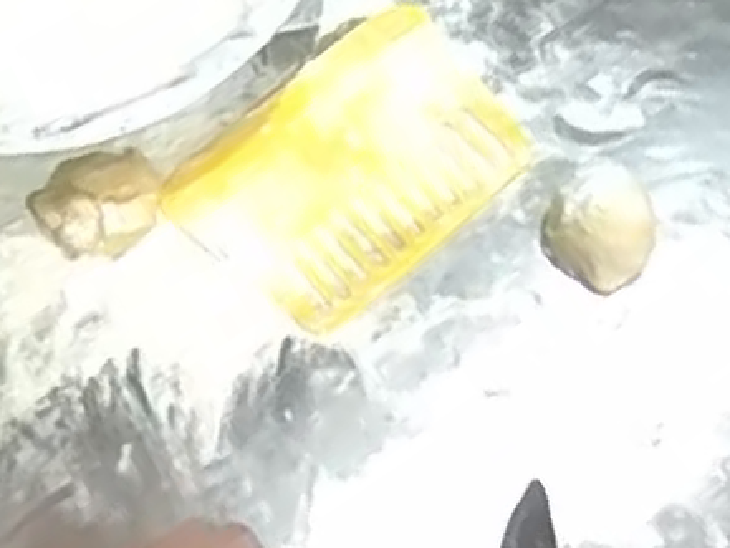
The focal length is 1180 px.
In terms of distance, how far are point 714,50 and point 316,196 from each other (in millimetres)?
215

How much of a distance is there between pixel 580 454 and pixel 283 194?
185mm

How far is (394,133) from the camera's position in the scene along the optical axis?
582mm

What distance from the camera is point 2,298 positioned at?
0.560 meters

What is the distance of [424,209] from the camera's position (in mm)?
572

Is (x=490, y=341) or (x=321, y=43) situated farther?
(x=321, y=43)

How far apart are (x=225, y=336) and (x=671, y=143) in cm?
23.8

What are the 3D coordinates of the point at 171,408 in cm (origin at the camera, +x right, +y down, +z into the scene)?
(-8.9, 6.2, 54.1)

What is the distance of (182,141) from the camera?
59.4cm

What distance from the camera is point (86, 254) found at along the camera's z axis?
22.01 inches

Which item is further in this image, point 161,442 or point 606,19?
point 606,19

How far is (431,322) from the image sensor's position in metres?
0.556

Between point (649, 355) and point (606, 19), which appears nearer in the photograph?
point (649, 355)

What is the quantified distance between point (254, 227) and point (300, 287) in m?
0.038

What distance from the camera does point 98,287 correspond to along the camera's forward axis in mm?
559

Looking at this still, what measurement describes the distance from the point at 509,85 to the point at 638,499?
213mm

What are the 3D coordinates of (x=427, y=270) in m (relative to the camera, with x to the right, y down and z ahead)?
(0.030, -0.002, 0.562)

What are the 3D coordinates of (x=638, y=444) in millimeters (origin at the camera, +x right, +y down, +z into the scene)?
(124, 77, 540)

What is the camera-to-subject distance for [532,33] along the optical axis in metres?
0.610

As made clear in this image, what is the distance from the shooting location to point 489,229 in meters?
0.571

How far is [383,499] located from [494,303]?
0.105 meters
